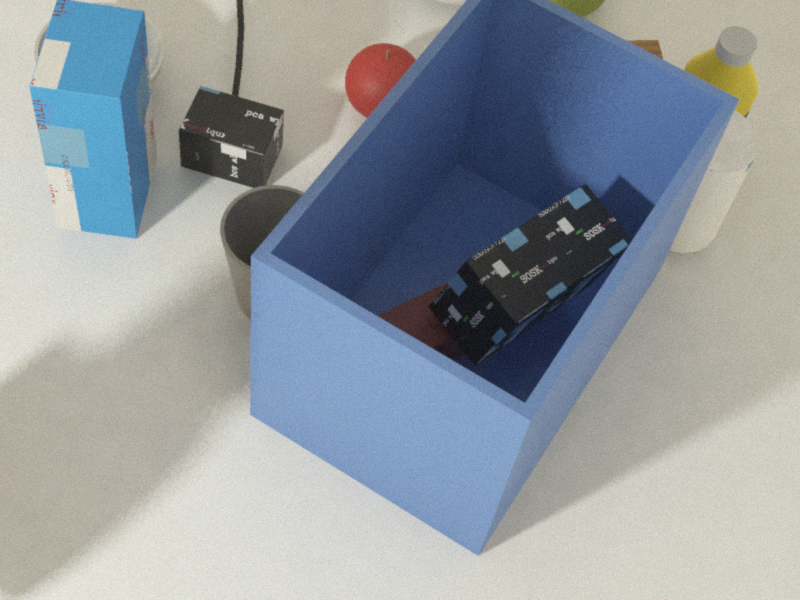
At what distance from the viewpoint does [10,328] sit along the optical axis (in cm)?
108.7

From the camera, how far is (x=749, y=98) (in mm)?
1128

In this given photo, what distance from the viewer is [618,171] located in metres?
1.096

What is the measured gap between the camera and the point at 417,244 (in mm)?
1158

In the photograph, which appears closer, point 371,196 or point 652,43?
point 371,196

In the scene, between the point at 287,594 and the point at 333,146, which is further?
the point at 333,146

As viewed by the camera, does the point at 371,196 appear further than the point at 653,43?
No

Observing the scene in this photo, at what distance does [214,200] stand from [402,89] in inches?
10.36

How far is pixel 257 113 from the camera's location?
3.782ft

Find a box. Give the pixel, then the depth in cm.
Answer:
(231, 137), 113.8 cm

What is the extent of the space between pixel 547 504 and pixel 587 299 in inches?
7.20

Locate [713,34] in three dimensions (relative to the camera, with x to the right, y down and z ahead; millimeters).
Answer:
(289, -245, 1312)

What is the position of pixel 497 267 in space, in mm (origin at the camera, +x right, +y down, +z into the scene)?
(69, -23, 1002)

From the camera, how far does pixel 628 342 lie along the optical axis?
1131 mm

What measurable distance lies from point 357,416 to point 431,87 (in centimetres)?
24.0

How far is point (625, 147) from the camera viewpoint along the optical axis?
1072 millimetres

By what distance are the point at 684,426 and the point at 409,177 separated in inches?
11.25

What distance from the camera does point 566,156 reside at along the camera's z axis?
111.8cm
